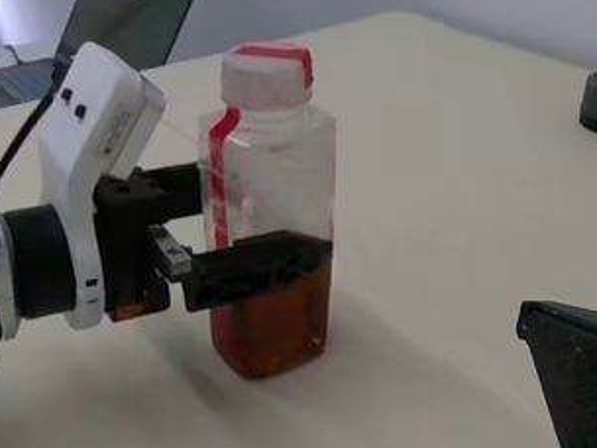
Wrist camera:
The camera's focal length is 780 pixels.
Say which is nearer to the lens: point 183,169 or point 352,276.
[1] point 352,276
[2] point 183,169
Answer: [2]
Judging by depth only, is point 326,226 nearer to the viewer than point 93,146?
[1] Yes
[2] No
Answer: [2]
Along the viewing direction, how far away is the bottle @ 271,177?
[1] 196 millimeters
[2] 114 millimeters
[3] 336 millimeters
Answer: [3]
Under 150 millimeters from the camera, point 195,427?
[1] Yes
[2] No
Answer: [2]
Is point 313,213 less than 200 millimeters away from where the picture was taken?
[1] Yes
[2] No
Answer: [2]
What's the z-distance of point 527,287 from the camera?
[1] 224 millimeters
[2] 453 millimeters
[3] 919 millimeters
Answer: [2]
